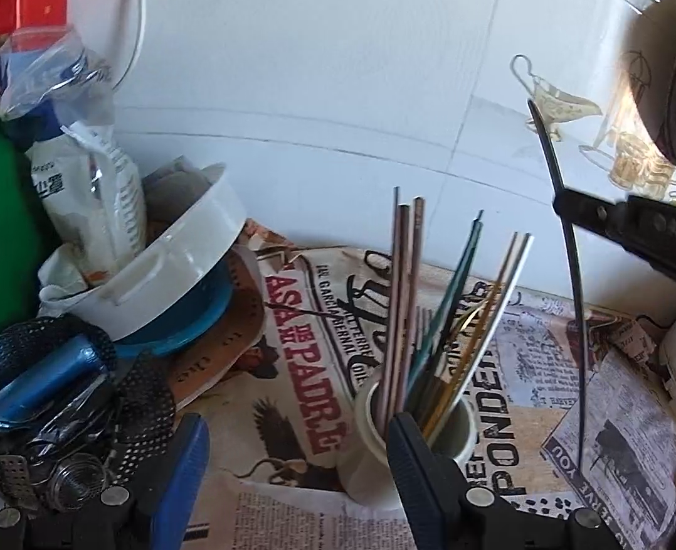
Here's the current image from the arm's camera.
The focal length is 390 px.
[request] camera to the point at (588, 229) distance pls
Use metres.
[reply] 0.187 metres
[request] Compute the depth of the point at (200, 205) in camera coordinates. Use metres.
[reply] 0.263 metres
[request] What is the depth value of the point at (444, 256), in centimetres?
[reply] 48.0 centimetres
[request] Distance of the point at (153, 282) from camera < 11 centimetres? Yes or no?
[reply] no
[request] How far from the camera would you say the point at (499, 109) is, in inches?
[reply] 14.3 inches
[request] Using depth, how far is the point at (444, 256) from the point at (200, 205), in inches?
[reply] 12.5 inches
